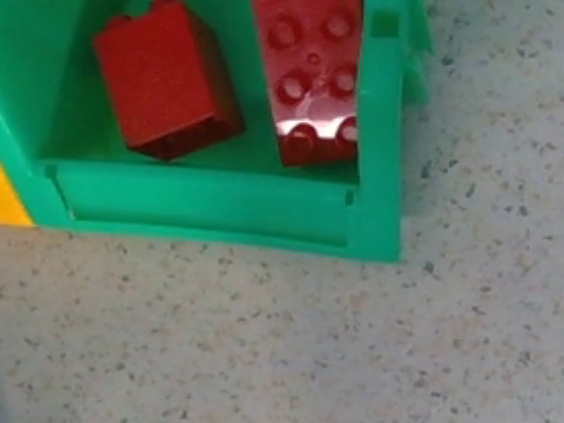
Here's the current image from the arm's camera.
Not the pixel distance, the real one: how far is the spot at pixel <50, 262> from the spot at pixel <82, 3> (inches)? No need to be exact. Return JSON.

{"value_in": 4}

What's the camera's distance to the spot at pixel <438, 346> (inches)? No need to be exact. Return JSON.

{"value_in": 10}

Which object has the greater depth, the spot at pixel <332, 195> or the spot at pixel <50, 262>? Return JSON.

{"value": "spot at pixel <50, 262>"}

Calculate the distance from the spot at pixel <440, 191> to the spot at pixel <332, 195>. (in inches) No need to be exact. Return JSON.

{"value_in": 2}

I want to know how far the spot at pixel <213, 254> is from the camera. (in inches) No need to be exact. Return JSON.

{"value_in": 11}

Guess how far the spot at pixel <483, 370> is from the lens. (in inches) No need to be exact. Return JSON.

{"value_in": 10}

